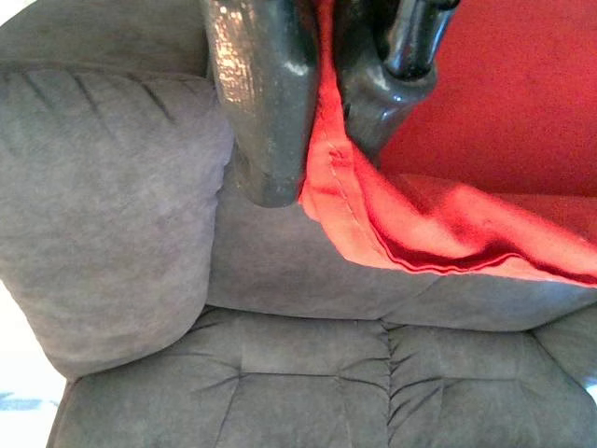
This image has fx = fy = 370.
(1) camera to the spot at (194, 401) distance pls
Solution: 28 in.
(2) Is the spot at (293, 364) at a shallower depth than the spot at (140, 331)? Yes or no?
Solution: No.
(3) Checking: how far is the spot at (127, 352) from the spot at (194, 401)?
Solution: 6 in.
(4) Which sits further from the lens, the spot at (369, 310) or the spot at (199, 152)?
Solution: The spot at (369, 310).
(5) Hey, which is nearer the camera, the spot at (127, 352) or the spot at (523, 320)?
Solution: The spot at (127, 352).
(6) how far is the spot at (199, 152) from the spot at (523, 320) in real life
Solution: 36 in.
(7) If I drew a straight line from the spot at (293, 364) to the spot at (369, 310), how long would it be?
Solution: 8 in.
